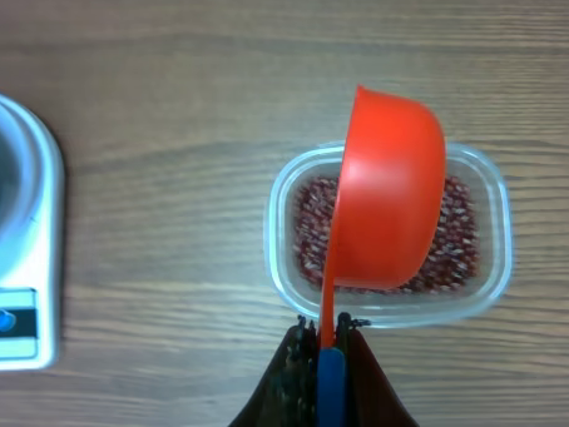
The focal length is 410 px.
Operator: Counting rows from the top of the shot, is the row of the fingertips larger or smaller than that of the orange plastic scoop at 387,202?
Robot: Larger.
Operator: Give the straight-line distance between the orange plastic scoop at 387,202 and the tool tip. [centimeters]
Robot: 3.8
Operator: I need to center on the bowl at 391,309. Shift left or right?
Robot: right
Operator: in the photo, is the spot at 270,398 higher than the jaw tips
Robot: No.
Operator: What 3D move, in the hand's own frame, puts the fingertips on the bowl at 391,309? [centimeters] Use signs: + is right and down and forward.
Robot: 3.5, 10.4, 14.0
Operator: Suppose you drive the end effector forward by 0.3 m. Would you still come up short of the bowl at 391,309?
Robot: No.
